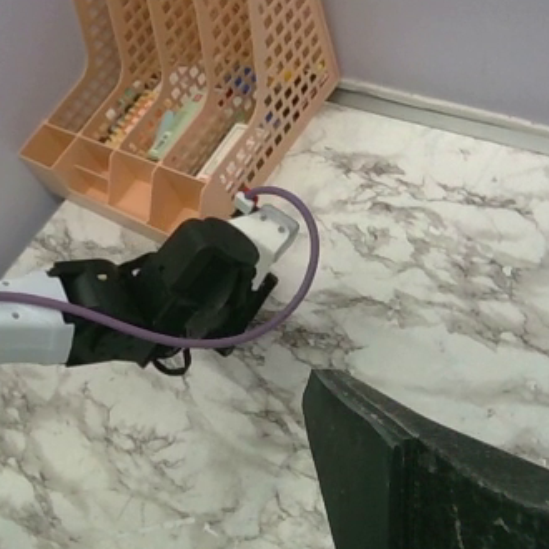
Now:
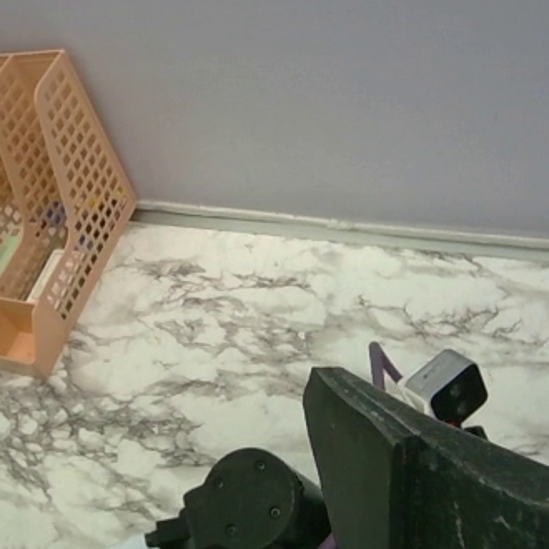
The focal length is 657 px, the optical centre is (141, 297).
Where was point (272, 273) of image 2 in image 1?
[486, 190]
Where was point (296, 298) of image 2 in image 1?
[511, 225]
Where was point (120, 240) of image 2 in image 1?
[312, 122]
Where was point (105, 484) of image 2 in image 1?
[246, 386]
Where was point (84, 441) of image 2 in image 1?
hidden
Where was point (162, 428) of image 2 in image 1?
[318, 341]
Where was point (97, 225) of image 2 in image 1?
[289, 101]
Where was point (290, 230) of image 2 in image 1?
[522, 140]
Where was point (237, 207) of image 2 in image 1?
[460, 102]
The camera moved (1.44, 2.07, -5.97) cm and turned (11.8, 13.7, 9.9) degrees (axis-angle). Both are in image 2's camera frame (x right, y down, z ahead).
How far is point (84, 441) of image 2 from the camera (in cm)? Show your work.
Match in image 1: hidden, so can't triangulate
Estimated depth: about 79.3 cm
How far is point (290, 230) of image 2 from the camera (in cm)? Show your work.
Match in image 1: (522, 140)
Lens distortion: too large to triangulate
Estimated depth: about 87.5 cm
